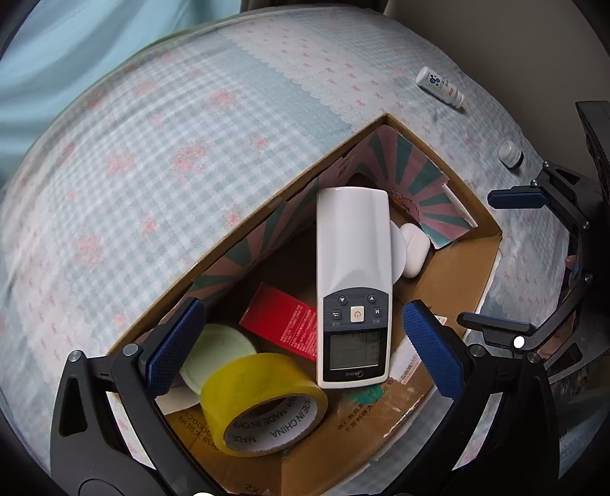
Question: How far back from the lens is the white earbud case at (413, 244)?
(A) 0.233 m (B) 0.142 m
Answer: (A) 0.233 m

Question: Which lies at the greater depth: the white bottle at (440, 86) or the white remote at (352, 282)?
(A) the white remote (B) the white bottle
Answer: (B) the white bottle

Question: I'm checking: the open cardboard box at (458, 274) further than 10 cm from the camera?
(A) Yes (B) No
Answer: (A) Yes

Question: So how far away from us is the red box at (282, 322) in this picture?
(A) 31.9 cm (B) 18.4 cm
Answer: (B) 18.4 cm

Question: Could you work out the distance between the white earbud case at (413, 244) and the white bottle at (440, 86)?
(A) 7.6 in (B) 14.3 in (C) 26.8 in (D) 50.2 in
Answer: (B) 14.3 in

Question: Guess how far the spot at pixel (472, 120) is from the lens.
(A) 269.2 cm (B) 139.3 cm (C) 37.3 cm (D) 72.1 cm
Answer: (C) 37.3 cm

